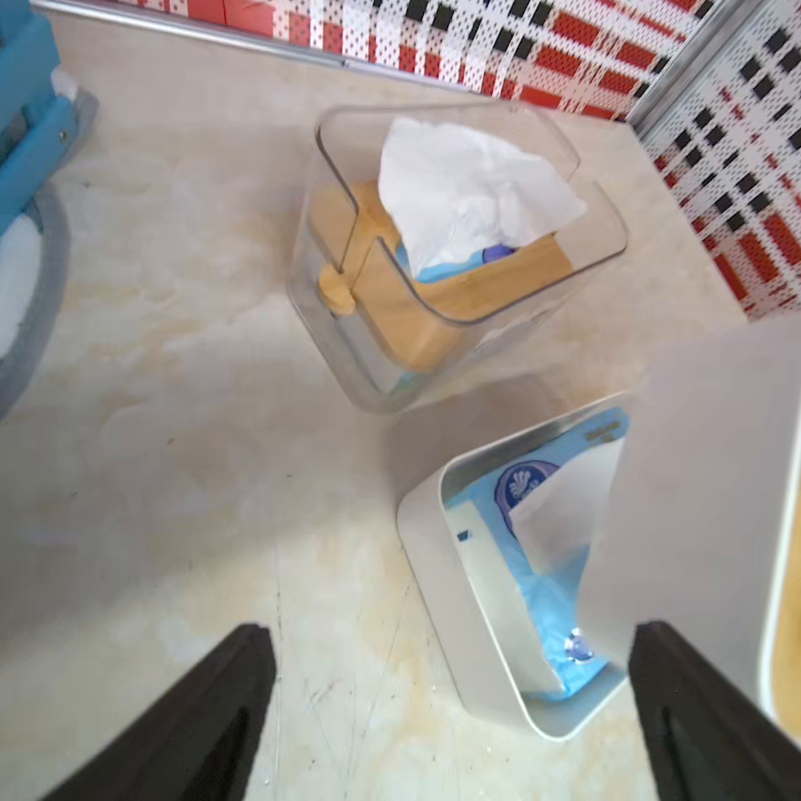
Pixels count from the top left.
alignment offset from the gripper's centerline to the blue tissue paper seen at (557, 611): right: 5 centimetres / down: 9 centimetres
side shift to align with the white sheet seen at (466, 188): right: 1 centimetre
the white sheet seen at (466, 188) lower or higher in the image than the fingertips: higher
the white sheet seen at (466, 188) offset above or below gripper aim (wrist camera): up: 7 centimetres
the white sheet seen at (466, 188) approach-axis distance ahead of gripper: 23 centimetres
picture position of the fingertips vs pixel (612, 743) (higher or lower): higher
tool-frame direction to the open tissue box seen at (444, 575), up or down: down
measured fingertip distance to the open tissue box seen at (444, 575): 13 centimetres
